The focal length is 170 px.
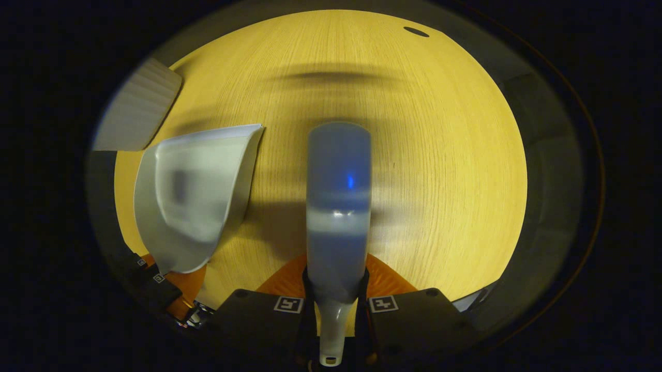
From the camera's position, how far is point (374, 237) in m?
0.146

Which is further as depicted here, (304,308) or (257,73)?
(257,73)

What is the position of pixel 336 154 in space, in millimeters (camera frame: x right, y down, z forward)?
(2, -21, 84)

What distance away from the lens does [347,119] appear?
0.141m

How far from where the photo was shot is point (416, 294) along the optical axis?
2.59 inches

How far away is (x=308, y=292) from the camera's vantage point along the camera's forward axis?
0.084 metres

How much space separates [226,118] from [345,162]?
162 mm

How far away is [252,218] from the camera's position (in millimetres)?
150

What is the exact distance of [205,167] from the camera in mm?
149

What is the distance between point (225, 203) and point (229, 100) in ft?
0.458

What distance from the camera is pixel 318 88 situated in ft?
0.461

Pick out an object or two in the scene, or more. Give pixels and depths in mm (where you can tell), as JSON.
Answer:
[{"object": "desktop", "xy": [439, 155], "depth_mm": 140}, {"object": "dustpan", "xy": [194, 191]}, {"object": "bin", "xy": [137, 106]}]

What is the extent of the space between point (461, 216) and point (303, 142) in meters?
0.189

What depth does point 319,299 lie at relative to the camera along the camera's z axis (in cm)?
9.5

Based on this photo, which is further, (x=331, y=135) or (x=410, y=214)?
(x=410, y=214)

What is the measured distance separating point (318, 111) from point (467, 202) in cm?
19.3

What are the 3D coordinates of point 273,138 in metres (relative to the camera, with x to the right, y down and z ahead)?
(-0.055, -0.055, 0.144)
